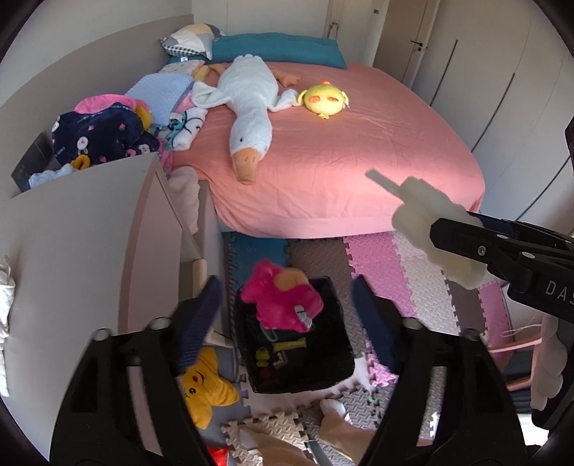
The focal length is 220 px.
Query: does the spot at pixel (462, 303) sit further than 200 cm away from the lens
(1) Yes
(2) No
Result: (2) No
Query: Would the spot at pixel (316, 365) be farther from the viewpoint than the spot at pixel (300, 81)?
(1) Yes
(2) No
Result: (2) No
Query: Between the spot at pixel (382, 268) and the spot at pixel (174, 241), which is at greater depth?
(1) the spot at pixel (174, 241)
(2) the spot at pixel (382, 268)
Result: (2) the spot at pixel (382, 268)
